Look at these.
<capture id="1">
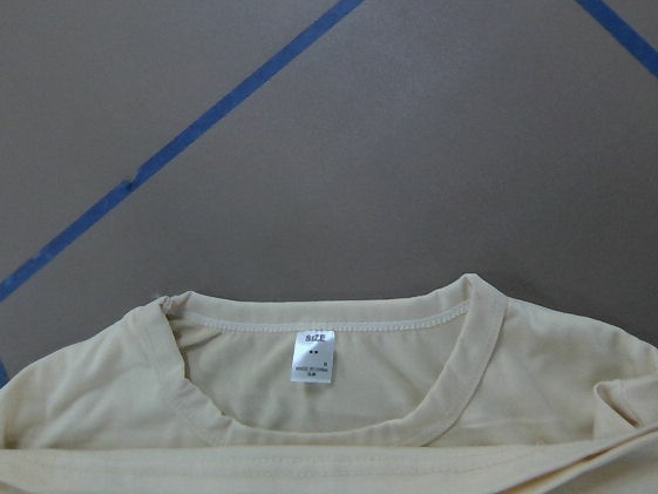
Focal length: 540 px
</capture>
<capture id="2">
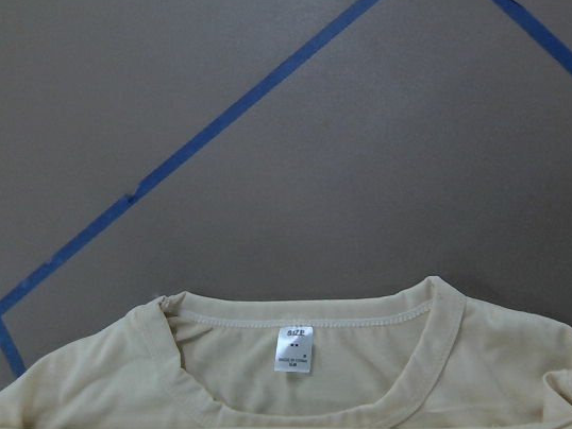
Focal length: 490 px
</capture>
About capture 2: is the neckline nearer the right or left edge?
Right
